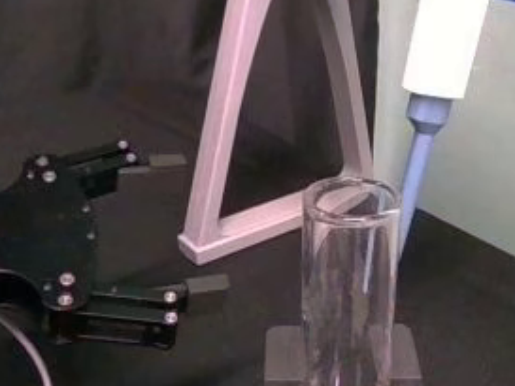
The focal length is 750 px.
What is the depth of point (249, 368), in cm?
41.6
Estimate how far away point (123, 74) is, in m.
0.792
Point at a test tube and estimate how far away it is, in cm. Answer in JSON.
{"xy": [351, 215], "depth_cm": 13.2}
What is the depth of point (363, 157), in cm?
60.4
